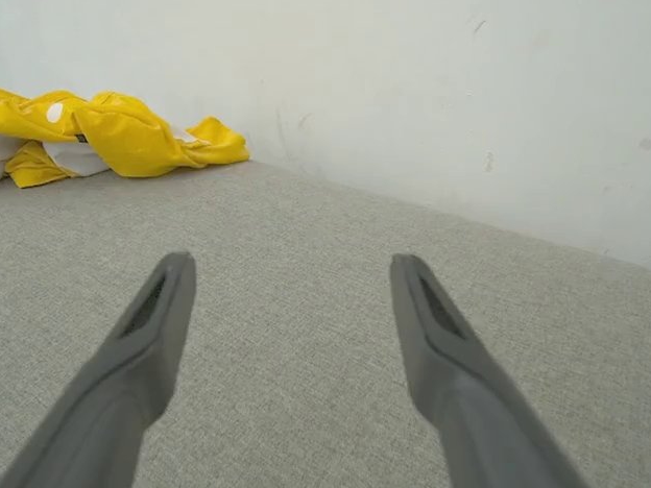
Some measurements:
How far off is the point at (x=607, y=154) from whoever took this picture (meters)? 0.450 m or so.
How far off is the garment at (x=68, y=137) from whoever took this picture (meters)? 0.411 m or so.
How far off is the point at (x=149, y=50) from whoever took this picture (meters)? 0.711 m or so.
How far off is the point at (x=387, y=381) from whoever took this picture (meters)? 0.257 m or so.
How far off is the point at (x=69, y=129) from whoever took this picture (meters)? 0.409 m or so.
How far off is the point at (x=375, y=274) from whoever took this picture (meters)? 0.335 m or so.
